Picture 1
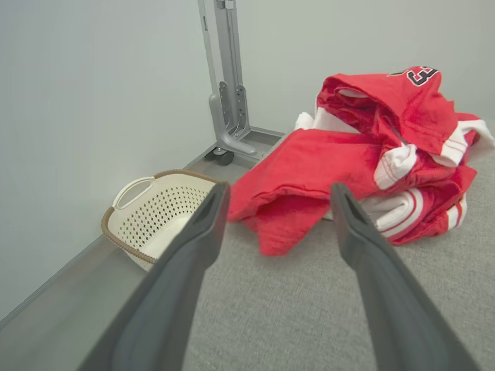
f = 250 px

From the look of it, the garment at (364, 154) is 0.200 m from the camera.
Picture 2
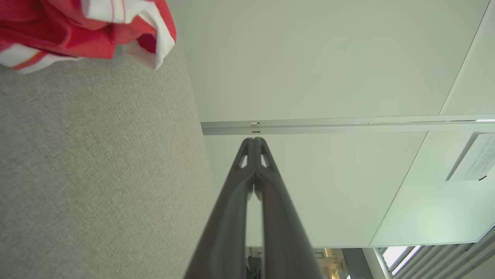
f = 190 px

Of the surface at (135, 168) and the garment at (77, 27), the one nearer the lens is the garment at (77, 27).
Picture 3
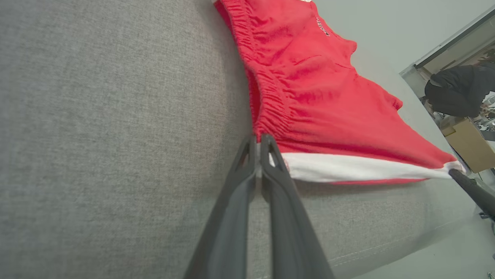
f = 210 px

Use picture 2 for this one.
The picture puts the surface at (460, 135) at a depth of 0.792 m.
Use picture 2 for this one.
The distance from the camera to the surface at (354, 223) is 1.142 m.
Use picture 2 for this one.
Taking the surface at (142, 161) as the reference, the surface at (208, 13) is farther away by 0.370 m.
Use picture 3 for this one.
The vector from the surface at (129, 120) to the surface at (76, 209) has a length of 0.051 m.
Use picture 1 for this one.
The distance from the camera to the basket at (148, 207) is 0.696 m.
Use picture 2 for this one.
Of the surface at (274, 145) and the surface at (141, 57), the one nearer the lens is the surface at (141, 57).
